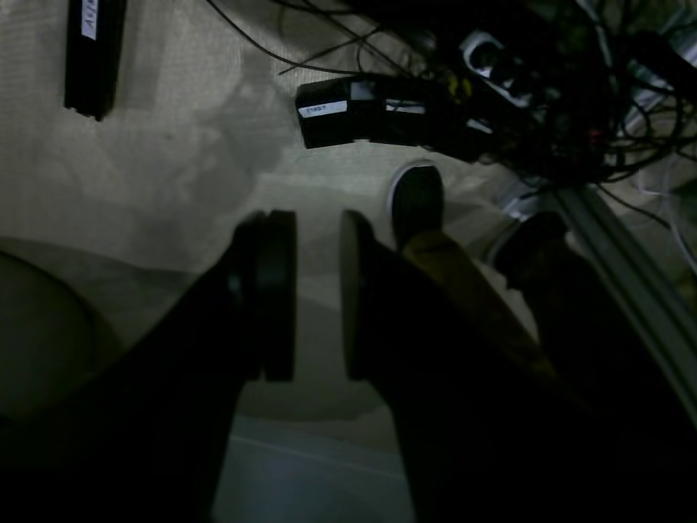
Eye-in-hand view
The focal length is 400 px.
Checking: how far is the black labelled box at [366, 110] from my camera right now? (Use "NOT_FOUND" if it's out of view.)
Depth: 25.4 cm.
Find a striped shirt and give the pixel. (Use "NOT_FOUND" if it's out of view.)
NOT_FOUND
